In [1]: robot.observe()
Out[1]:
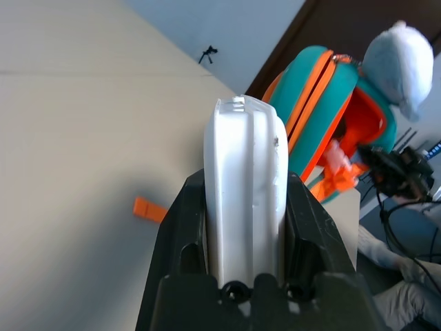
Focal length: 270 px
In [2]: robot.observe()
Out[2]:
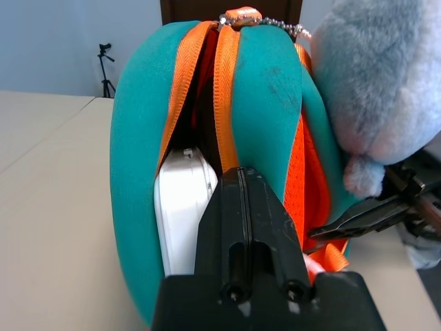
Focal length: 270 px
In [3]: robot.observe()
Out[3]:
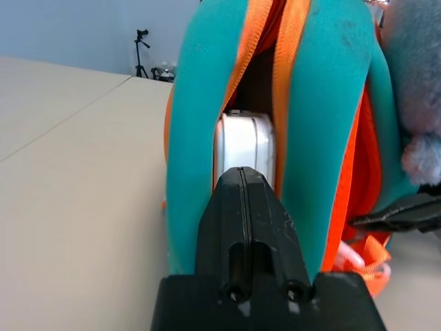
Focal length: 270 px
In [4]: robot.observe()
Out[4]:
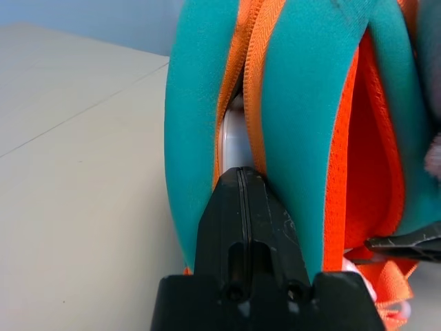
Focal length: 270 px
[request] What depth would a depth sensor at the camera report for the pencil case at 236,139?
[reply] 10.3 cm
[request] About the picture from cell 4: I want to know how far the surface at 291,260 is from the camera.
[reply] 6.7 cm
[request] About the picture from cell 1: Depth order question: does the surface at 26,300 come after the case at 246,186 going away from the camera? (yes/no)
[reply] Yes
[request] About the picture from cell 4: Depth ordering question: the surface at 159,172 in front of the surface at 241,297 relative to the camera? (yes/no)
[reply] No
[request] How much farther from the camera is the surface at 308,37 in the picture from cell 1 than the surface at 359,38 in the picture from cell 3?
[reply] 204.9 cm
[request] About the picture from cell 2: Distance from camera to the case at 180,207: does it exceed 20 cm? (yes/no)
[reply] No
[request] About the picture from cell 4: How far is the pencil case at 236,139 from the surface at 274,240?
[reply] 4.4 cm
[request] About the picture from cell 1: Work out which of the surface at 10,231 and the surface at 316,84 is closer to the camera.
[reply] The surface at 10,231
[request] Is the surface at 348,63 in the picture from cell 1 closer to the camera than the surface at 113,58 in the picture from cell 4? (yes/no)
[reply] Yes
